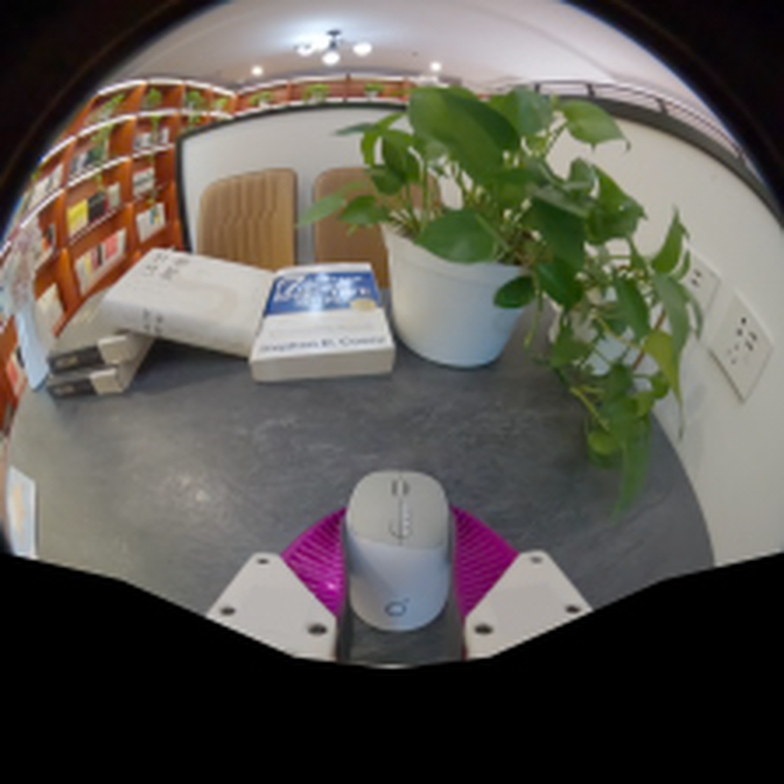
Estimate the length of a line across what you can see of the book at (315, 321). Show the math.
Physical span ≈ 12.8 cm
Endpoints: (264, 325), (383, 316)
Apparent span = √((383 - 264)² + (325 - 316)²) = 119 px
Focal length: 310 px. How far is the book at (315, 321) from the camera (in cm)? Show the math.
Distance from the camera = focal length × physical span / apparent span = 310 × 12.8 / 119 = 33.3 cm
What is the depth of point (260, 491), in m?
0.21
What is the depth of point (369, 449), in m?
0.24
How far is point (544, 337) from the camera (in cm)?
38.5
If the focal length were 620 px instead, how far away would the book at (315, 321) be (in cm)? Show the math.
Distance from the camera = focal length × physical span / apparent span = 620 × 12.8 / 119 = 66.7 cm
